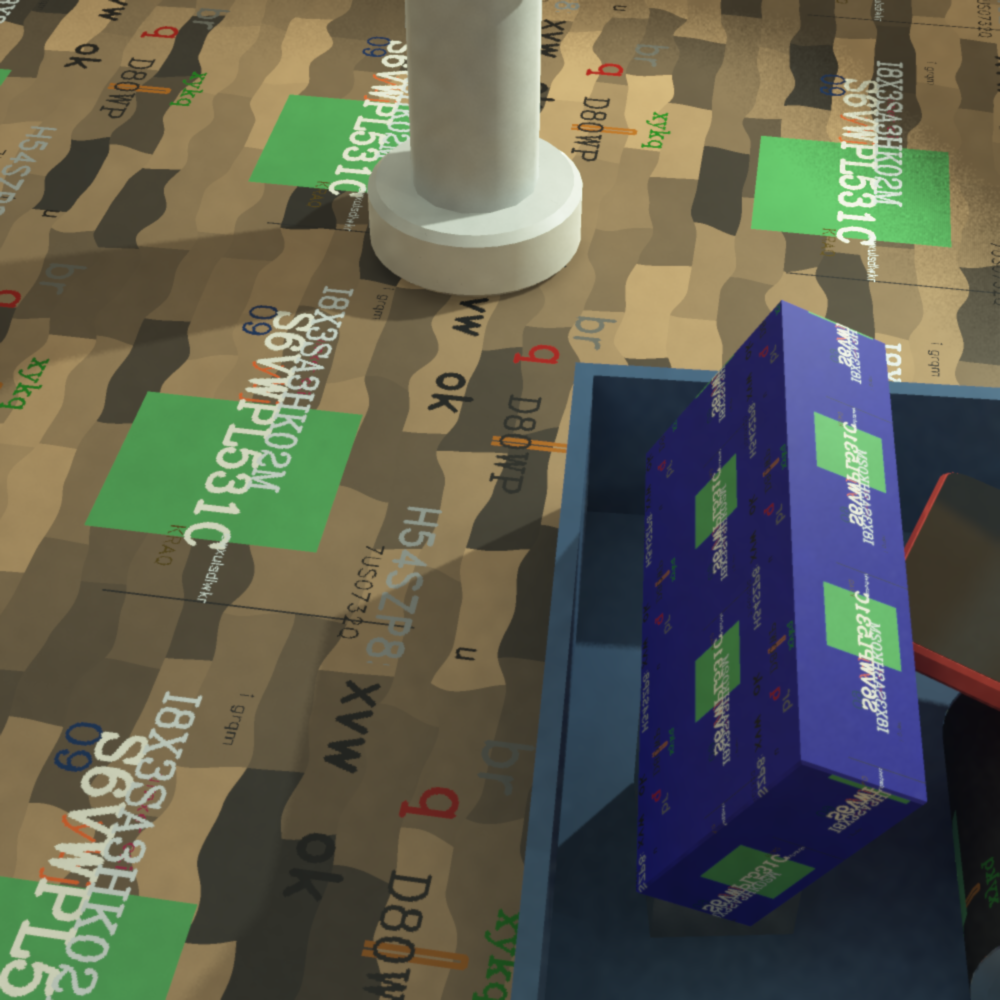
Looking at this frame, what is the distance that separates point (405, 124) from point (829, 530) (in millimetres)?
506

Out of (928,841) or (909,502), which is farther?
(909,502)

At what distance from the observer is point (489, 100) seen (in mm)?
804

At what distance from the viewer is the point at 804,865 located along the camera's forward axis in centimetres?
51.6

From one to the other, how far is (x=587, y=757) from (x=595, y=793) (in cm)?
1.6

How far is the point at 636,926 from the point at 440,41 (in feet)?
1.297

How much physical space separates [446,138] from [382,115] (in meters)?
0.163

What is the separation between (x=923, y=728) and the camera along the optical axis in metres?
0.661

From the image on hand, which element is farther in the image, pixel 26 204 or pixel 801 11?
pixel 801 11

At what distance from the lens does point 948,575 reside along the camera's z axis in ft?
1.925

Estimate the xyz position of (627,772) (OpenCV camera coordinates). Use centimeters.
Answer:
(4.5, 9.7, 64.6)

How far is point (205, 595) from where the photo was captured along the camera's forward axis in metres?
0.714

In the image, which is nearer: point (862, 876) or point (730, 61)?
point (862, 876)

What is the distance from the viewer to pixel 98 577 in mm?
721

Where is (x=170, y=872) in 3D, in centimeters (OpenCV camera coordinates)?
(-11.2, 12.7, 61.8)

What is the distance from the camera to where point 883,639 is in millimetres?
514

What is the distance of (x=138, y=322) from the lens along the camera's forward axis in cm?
84.1
